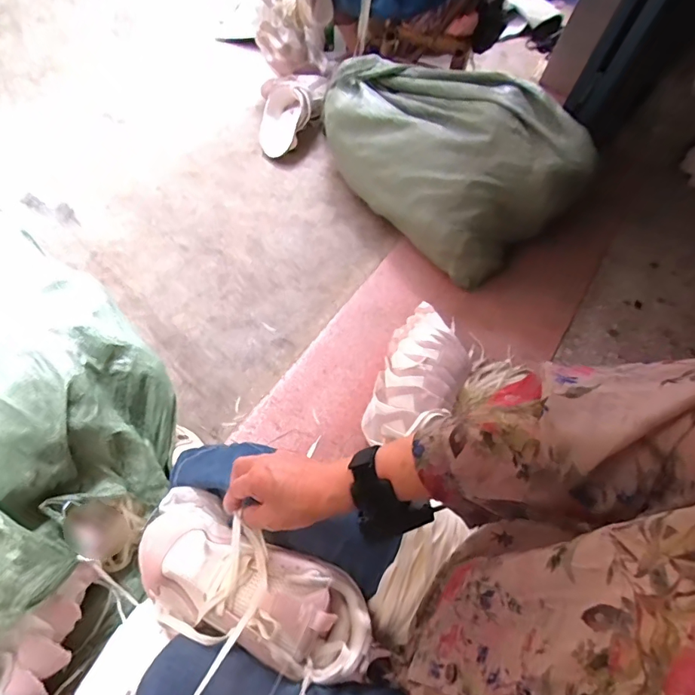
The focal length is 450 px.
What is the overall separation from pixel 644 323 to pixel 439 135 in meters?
0.743

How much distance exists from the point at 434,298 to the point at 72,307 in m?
0.830

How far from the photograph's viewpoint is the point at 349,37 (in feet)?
5.279

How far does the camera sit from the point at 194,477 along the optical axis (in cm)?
62.6

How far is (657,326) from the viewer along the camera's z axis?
3.934ft

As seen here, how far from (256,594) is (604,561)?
306mm

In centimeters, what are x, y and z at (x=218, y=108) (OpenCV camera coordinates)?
(-46.8, -87.1, 164.5)

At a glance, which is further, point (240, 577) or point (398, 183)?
point (398, 183)

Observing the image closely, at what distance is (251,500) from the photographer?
431 mm

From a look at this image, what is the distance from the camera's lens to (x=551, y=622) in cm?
25.5

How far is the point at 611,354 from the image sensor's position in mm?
1140

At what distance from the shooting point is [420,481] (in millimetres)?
360

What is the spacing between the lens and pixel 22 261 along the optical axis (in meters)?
0.807

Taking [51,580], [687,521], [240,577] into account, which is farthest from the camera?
[51,580]

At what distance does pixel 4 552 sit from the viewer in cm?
60.2

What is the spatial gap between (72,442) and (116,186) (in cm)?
96.5

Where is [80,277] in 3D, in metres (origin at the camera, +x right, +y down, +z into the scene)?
(-0.494, -0.129, 0.835)

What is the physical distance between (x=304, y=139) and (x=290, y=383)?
926 mm

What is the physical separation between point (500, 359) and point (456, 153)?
52.4 centimetres

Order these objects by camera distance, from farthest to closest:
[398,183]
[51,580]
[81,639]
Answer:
[398,183] > [81,639] > [51,580]

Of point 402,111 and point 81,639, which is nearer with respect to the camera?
point 81,639

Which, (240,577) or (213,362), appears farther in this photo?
(213,362)

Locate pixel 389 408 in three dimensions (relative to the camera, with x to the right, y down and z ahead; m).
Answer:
(0.081, 0.119, 0.877)
